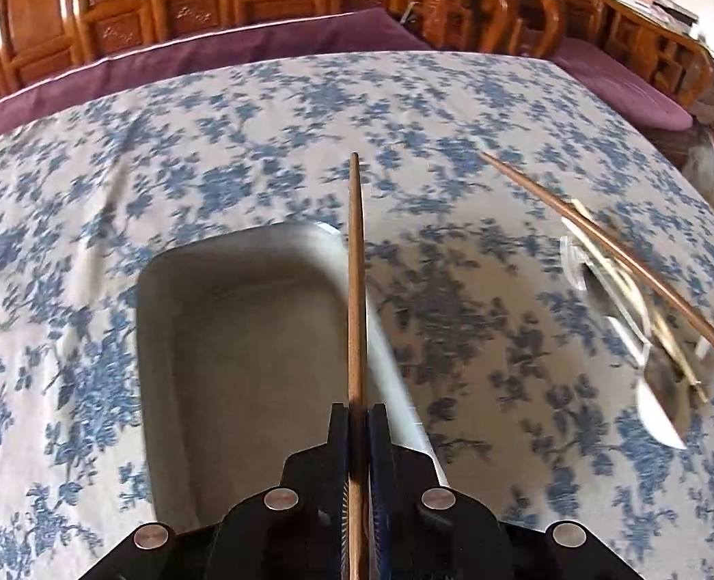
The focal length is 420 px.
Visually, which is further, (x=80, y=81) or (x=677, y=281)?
(x=80, y=81)

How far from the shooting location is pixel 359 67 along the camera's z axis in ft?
1.702

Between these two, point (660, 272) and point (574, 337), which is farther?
point (660, 272)

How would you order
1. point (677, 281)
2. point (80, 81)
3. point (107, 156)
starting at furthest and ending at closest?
1. point (80, 81)
2. point (107, 156)
3. point (677, 281)

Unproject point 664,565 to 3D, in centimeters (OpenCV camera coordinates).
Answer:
(19.7, 17.2, 16.9)

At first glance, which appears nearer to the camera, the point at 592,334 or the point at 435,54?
the point at 592,334

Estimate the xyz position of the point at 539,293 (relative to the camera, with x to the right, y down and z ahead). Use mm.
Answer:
(137, 1, 294)

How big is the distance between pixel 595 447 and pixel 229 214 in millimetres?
316

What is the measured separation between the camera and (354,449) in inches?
4.19

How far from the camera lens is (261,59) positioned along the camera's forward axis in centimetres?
78.1

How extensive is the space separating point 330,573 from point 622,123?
0.681 metres

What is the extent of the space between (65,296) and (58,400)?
3.54 inches

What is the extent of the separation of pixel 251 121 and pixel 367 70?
19.7 cm

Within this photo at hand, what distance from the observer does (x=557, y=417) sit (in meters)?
0.235

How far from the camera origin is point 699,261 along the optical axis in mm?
340

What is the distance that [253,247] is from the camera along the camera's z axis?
0.249 m

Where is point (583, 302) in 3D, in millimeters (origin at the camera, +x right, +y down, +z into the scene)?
(175, 8, 293)

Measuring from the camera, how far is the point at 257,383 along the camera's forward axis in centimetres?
23.9

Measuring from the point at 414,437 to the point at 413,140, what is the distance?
316mm

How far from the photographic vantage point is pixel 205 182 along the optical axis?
0.350m

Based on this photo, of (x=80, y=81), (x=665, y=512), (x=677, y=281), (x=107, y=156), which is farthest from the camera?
(x=80, y=81)

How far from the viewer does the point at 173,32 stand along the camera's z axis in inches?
36.16

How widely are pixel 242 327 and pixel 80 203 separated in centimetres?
22.9
